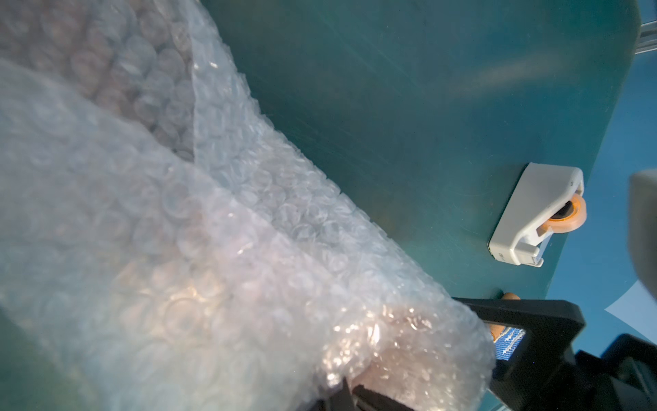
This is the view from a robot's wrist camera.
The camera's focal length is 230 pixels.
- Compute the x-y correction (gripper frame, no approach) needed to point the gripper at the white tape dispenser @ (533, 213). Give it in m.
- right 0.233 meters, then down 0.029 meters
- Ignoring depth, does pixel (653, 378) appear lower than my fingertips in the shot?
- yes
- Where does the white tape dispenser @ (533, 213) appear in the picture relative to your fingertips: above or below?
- above
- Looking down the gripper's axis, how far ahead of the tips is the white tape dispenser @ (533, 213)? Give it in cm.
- about 16.5 centimeters
